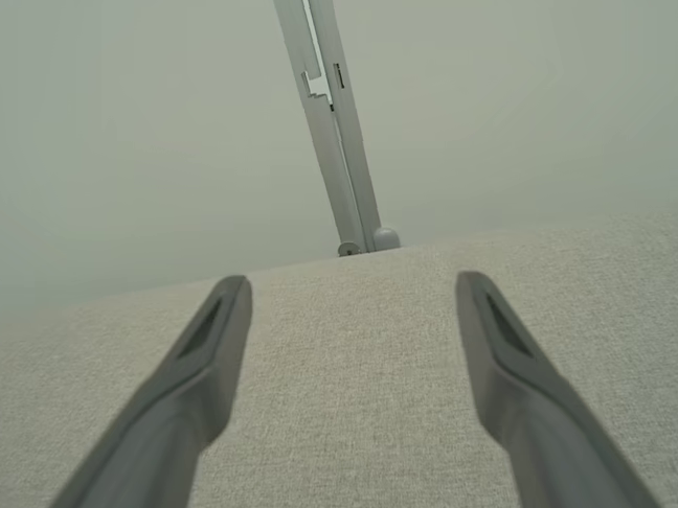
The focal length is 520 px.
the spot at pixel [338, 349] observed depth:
0.36 m.
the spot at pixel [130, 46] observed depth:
0.72 m.
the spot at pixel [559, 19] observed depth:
0.66 m.
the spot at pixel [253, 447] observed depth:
0.29 m.
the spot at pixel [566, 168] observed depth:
0.75 m.
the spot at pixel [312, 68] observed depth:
0.72 m.
